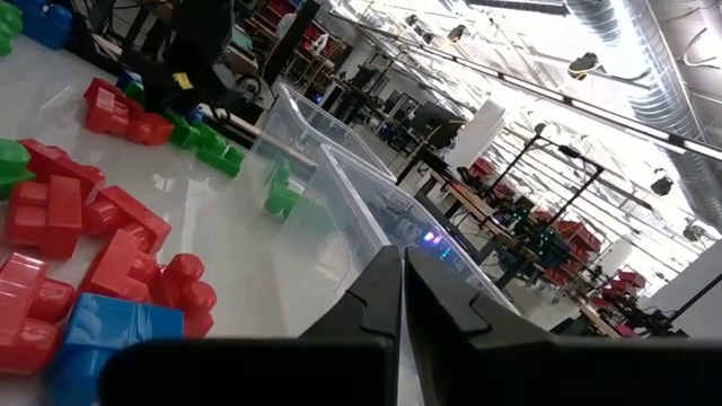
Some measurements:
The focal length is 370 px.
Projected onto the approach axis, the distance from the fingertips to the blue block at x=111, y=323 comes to 7.9 cm.
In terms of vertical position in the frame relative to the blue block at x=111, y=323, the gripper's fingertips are further up.
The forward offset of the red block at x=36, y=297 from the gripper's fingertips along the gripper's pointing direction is 7.6 cm.
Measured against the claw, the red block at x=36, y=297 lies left.
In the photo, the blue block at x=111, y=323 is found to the left of the gripper.
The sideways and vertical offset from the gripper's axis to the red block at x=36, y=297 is 19.3 cm to the left and 6.6 cm down.
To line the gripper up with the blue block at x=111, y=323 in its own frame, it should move 15.7 cm to the left and 8.6 cm down.
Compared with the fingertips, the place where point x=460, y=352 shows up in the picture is lower.
